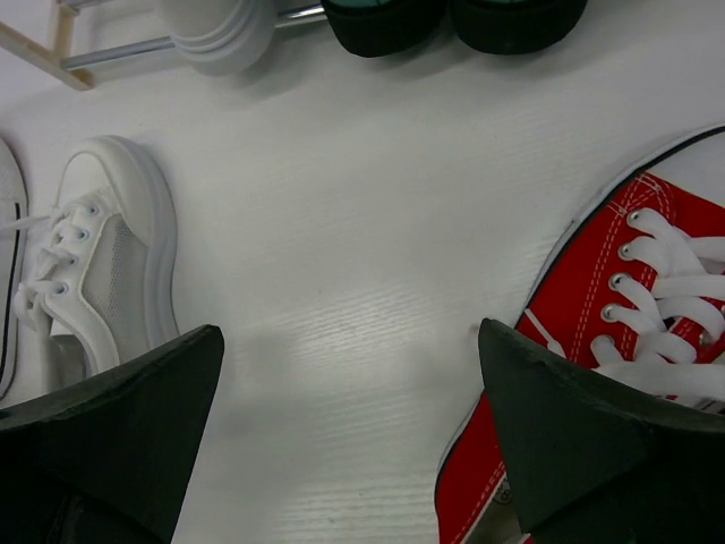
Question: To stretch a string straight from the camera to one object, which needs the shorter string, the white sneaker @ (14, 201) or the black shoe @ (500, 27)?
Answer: the black shoe

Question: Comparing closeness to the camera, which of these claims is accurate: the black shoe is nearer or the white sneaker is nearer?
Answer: the black shoe is nearer

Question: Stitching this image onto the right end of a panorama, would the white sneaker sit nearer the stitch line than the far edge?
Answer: yes

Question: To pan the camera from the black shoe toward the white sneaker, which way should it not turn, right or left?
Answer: right

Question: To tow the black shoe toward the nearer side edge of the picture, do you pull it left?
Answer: no

